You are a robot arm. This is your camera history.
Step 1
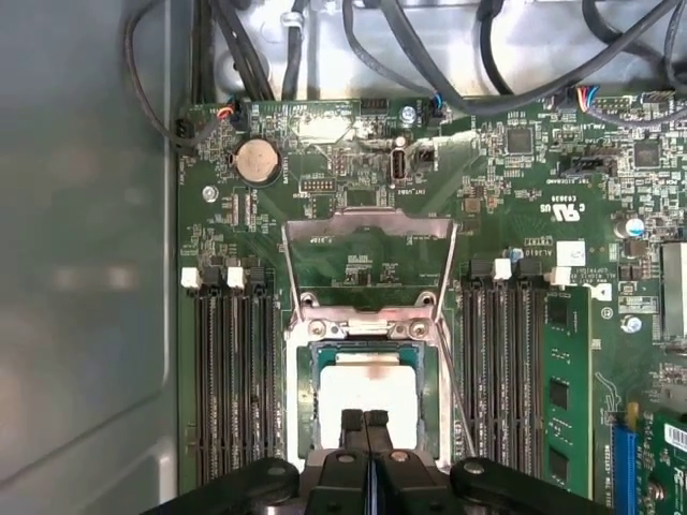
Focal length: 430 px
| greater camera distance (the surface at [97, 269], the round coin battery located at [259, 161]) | round coin battery located at [259, 161] |
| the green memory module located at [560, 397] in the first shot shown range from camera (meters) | 0.175 |
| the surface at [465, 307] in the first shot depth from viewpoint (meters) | 0.195 |
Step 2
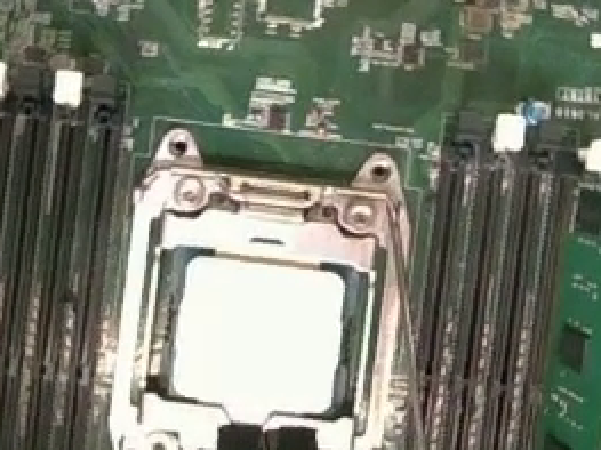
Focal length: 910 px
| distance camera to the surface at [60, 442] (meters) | 0.256 |
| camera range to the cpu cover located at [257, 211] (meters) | 0.246 |
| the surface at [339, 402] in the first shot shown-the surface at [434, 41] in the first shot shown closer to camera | surface at [339, 402] in the first shot shown |
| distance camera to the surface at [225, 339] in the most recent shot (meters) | 0.247 |
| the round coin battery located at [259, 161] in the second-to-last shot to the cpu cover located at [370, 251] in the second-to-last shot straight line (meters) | 0.066 |
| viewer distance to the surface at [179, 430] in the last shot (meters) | 0.254 |
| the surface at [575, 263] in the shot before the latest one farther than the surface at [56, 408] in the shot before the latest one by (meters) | 0.070 |
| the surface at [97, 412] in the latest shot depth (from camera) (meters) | 0.256 |
